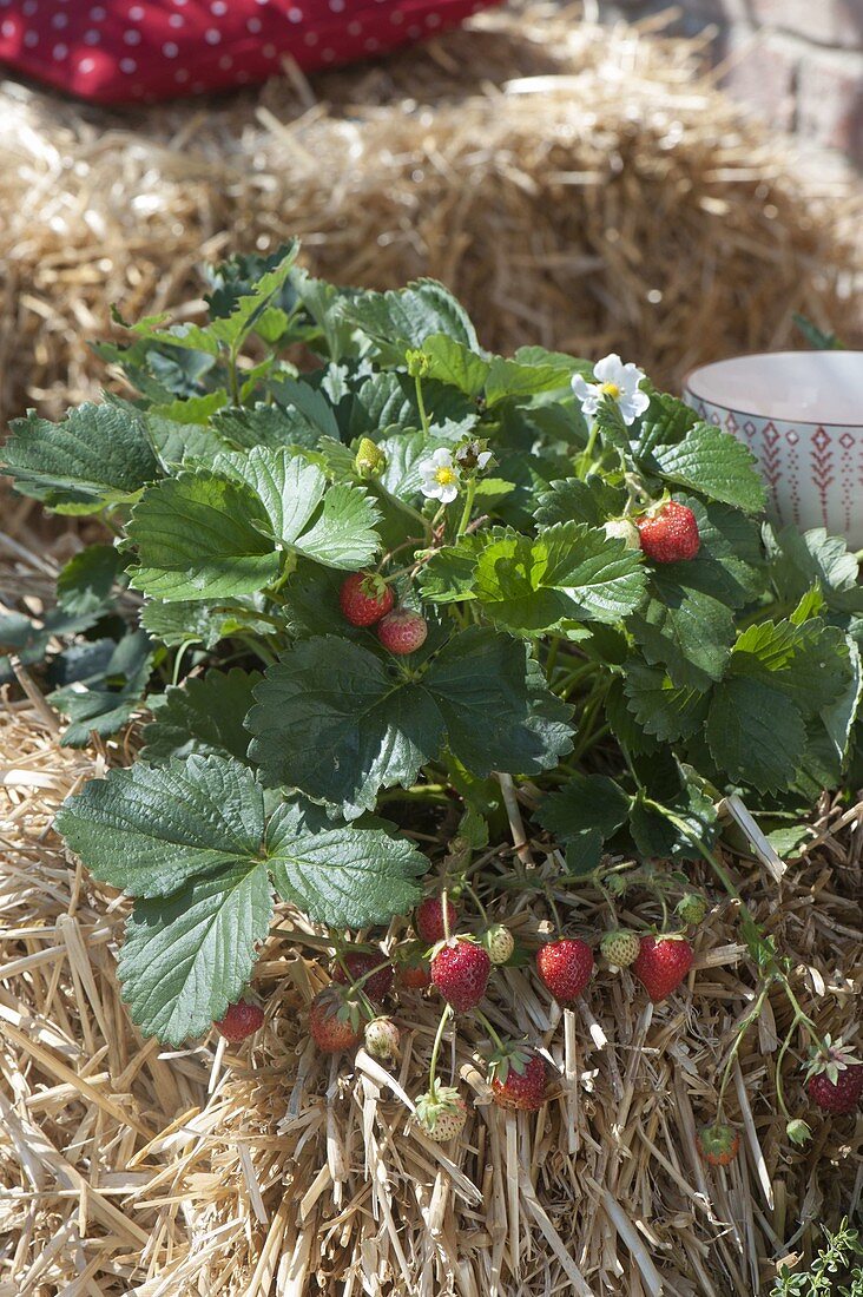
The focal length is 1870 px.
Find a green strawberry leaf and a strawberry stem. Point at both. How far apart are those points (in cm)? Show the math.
Green strawberry leaf: at (400, 717), depth ≈ 77.6 cm
Strawberry stem: at (436, 1045), depth ≈ 74.8 cm
Offset across the image ≈ 13.0 cm
Depth offset = 77.6 - 74.8 = 2.8 cm
Distance = sqrt(offset across the image^2 + depth offset^2) = sqrt(13.0^2 + 2.8^2) = 13.3 cm
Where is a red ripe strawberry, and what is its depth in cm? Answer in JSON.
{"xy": [835, 1078], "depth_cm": 77.6}
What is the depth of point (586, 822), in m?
0.823
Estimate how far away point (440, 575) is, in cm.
78.8
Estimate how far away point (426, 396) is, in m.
0.908
